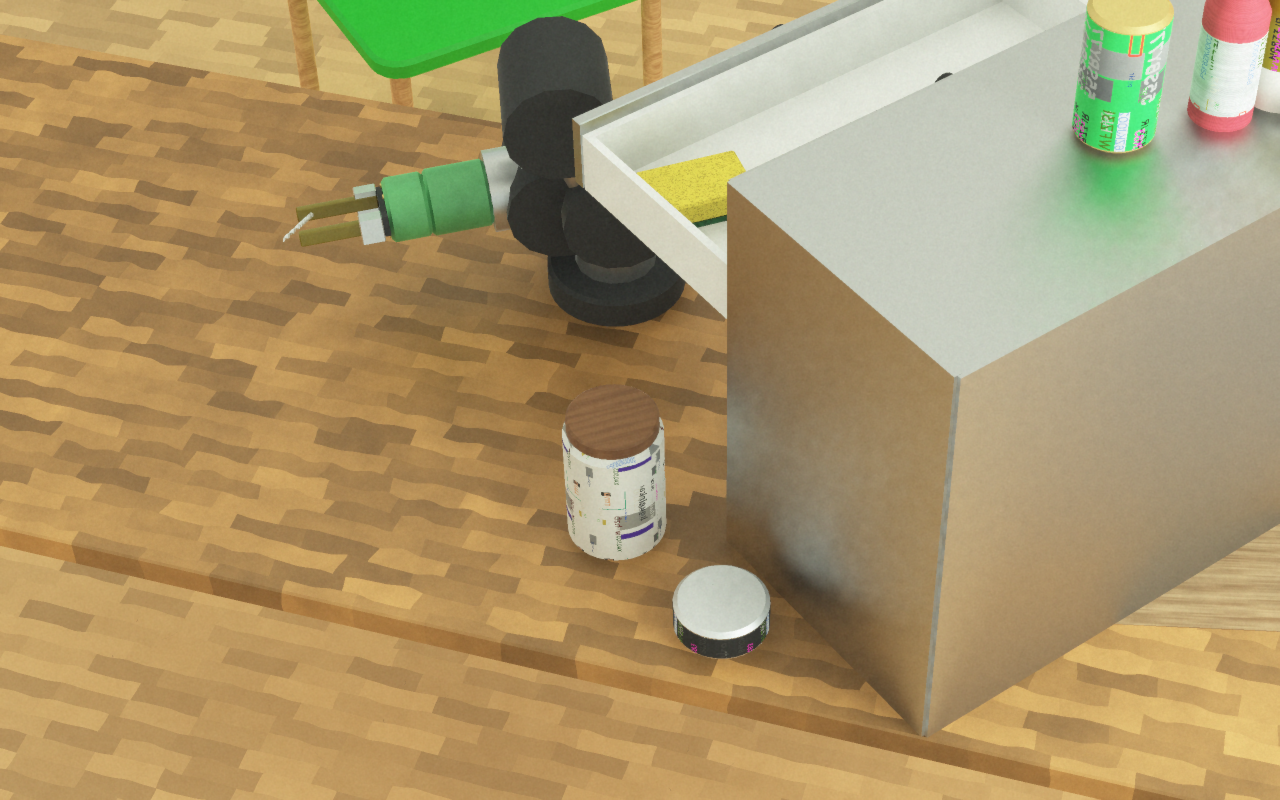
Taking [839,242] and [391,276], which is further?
[391,276]

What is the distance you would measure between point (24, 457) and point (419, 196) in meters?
0.449

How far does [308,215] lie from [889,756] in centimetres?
103.0

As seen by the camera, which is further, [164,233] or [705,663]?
[164,233]

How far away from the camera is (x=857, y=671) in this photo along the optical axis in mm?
2093

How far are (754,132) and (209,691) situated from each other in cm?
120.1

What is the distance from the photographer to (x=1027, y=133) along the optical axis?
1.949 m

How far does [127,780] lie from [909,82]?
4.374ft

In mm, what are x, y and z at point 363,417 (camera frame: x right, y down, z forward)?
(-265, 17, 2333)

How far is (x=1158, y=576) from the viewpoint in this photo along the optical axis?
6.963ft

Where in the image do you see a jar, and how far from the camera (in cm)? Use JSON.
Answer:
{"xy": [614, 472], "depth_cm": 210.6}

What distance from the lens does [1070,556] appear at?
6.578 ft

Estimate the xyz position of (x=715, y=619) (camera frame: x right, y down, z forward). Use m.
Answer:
(0.065, 0.189, 2.096)

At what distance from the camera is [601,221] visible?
2.329 metres

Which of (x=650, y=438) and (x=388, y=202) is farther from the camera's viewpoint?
(x=388, y=202)

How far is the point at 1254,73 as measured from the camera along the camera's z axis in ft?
6.267

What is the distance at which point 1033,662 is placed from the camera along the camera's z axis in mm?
2077

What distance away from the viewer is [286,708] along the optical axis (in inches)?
118.53
